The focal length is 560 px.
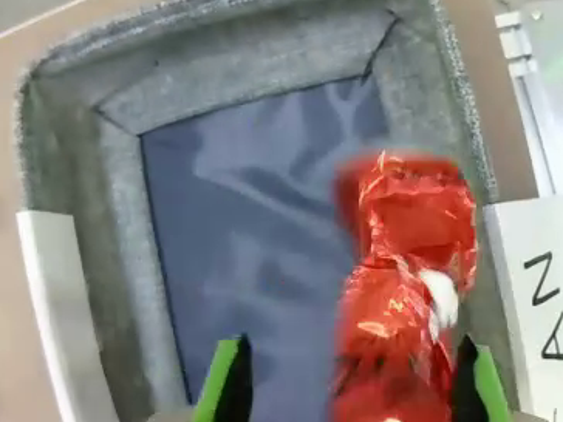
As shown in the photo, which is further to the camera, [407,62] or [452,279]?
[407,62]

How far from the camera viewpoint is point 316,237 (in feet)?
1.084

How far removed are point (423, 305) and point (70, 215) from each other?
210 mm

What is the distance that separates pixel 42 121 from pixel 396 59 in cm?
20.3

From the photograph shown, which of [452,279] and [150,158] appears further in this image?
[150,158]

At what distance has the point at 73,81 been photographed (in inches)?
11.97

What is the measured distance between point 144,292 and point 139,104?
12.0 cm

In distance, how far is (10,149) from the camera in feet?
1.288

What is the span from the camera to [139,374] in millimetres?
330

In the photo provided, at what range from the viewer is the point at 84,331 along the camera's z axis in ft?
0.942

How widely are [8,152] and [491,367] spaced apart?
1.248 ft

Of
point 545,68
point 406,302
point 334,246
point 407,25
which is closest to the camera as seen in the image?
point 406,302

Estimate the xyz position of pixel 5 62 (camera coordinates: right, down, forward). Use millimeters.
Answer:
(-220, -120, 401)

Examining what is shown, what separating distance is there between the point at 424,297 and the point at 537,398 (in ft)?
0.303

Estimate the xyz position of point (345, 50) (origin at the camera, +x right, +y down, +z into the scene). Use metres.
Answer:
(0.037, -0.095, 0.321)

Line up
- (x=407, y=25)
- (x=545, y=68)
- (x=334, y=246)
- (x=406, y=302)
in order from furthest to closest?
(x=545, y=68)
(x=334, y=246)
(x=407, y=25)
(x=406, y=302)

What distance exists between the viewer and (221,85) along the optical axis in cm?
33.8

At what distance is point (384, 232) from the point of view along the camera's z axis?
0.181 m

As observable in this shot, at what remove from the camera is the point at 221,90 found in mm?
340

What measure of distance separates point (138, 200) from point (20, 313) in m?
0.136

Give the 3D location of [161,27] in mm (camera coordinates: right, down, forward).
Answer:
(-62, -94, 273)

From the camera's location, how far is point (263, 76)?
334 mm

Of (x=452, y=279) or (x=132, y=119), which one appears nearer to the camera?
(x=452, y=279)
